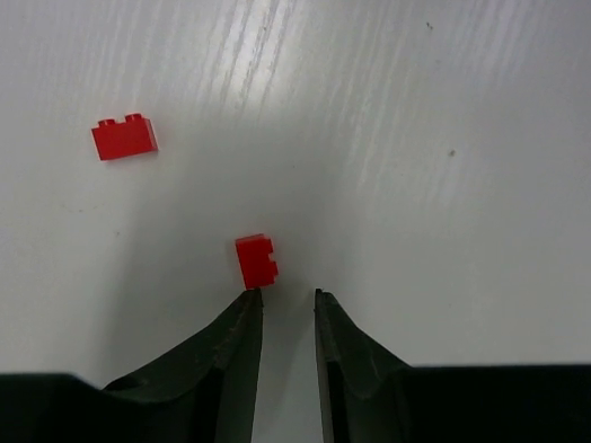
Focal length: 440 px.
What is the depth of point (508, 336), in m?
0.17
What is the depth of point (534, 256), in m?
0.16
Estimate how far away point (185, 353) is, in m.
0.09
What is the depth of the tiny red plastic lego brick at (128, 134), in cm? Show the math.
Actual size ≈ 1.7 cm
Endpoints: (95, 142), (152, 130)
Size in the image = √((152 - 95)² + (142 - 130)²) = 58 px
Depth = focal length × actual size / size in the image = 440 × 1.7 / 58 = 12.9 cm
